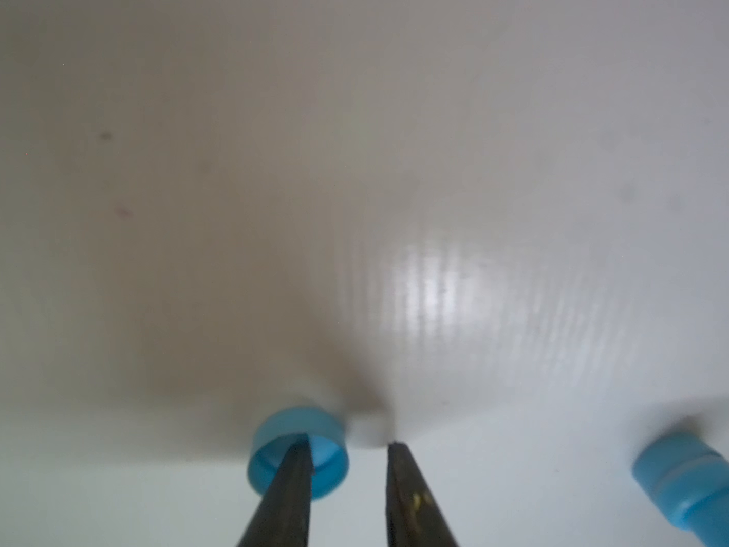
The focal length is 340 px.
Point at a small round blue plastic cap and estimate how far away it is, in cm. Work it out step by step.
Position in the image: (681, 471)
Edges: (655, 504), (718, 454)
Size in the image = √((718 − 655)² + (504 − 454)²) = 80 px
Real size ≈ 2.5 cm
Depth = focal length × real size ÷ size in the image = 340 × 2.5 ÷ 80 = 10.6 cm
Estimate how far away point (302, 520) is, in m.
0.08
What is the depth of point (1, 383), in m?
0.08
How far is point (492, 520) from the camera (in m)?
0.12
